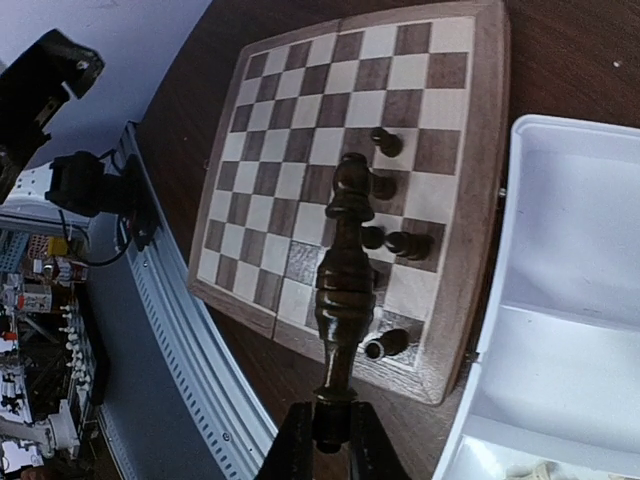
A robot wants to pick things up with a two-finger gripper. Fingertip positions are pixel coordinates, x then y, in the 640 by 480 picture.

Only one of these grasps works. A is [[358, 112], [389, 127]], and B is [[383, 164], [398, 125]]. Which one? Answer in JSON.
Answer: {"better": "B", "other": "finger_hits_object"}

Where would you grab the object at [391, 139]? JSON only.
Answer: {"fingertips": [[369, 140], [410, 150]]}

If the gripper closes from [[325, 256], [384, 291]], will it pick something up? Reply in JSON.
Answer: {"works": false, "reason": "misses"}

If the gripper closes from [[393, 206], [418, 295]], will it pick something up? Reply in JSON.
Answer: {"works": true}

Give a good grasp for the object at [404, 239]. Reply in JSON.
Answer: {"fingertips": [[407, 276], [420, 218]]}

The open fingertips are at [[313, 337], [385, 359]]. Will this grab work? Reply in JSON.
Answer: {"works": false, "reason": "finger_hits_object"}

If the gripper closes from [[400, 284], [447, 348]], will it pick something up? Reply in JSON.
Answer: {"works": false, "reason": "misses"}

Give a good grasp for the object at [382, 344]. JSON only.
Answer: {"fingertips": [[381, 317], [402, 369]]}

